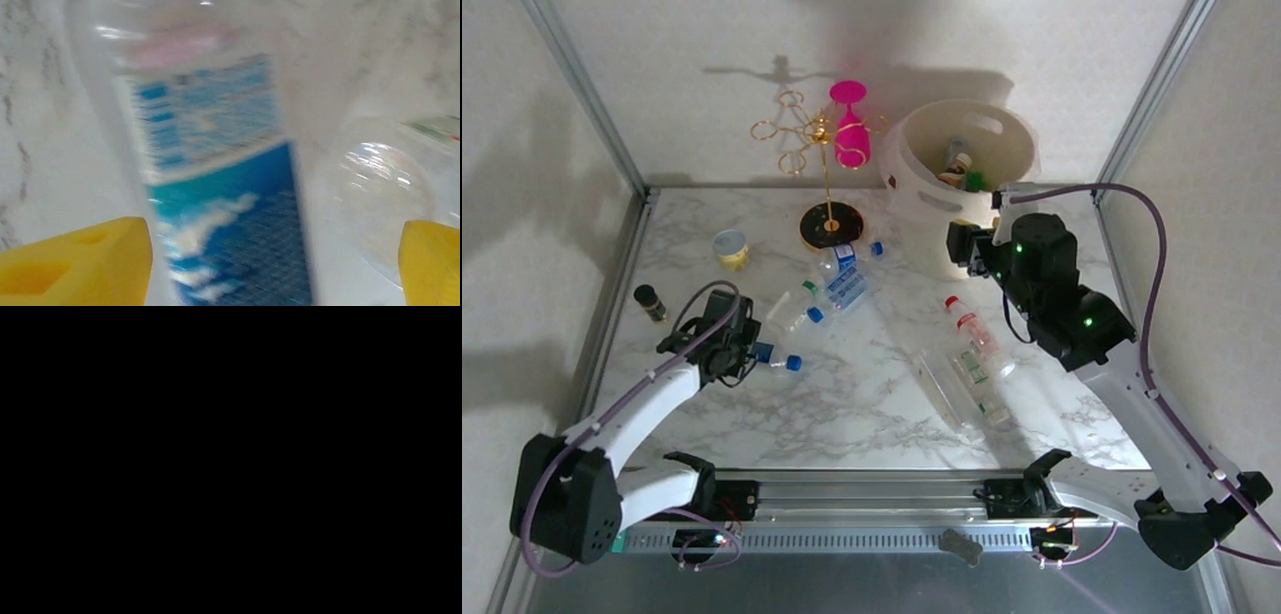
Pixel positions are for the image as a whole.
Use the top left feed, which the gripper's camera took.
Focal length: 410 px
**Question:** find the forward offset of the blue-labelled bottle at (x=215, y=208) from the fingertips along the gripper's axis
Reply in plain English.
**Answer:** Looks like 0.015 m.

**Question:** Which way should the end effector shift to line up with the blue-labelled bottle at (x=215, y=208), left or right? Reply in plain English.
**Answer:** Pretty sure it's left.

